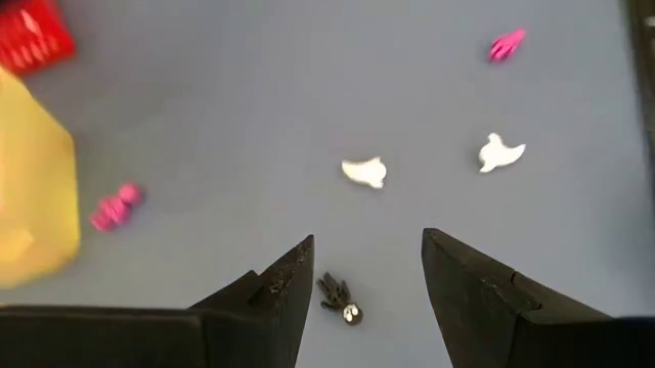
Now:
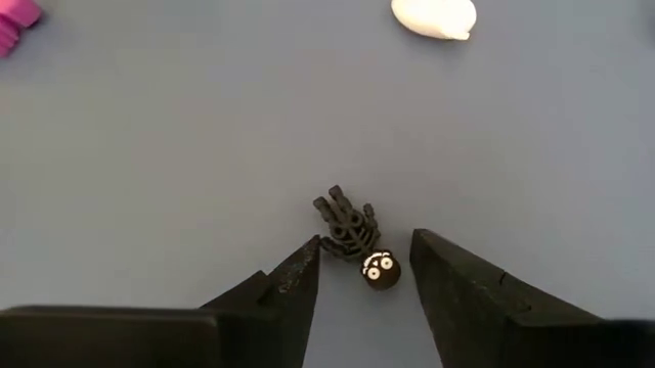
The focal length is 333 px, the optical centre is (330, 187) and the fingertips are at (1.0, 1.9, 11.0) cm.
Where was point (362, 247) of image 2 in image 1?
[342, 305]
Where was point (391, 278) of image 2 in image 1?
[358, 319]
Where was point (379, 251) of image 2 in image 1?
[350, 304]
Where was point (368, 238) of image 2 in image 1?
[345, 299]
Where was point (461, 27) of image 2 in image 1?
[378, 181]
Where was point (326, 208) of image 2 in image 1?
[323, 285]
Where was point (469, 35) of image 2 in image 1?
[382, 184]
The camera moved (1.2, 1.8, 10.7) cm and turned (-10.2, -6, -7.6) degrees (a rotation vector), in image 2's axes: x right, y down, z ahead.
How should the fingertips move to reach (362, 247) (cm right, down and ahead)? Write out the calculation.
Same point in image 1: (342, 305)
Lens distortion: small
With the camera's turn undone = (342, 305) rotated by (10.2, 6, 7.6) degrees = (364, 245)
Parallax in x = 364 - 362 = 2 px, too small to triangulate
Depth by eye ≈ 9.8 cm
Right of the camera = (x - centre x) × depth / focal length = (362 - 330) × 9.8 / 333 = 0.9 cm
Down from the camera = (y - centre y) × depth / focal length = (247 - 187) × 9.8 / 333 = 1.8 cm
From the fingertips = (right, down, depth) - fingertips = (0.9, 1.8, 9.8) - (1.0, 1.9, 11.0) = (-0.1, -0.1, -1.2) cm
Between the fingers? yes
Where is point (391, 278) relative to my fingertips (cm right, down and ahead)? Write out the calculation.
Same point in image 1: (358, 319)
Lens distortion: small, but the shift is too small to rely on once the turn is undone
Depth by eye ≈ 9.5 cm
Right of the camera = (x - centre x) × depth / focal length = (391 - 330) × 9.5 / 333 = 1.7 cm
Down from the camera = (y - centre y) × depth / focal length = (278 - 187) × 9.5 / 333 = 2.6 cm
From the fingertips = (right, down, depth) - fingertips = (1.7, 2.6, 9.5) - (1.0, 1.9, 11.0) = (0.7, 0.7, -1.5) cm
Between the fingers? yes
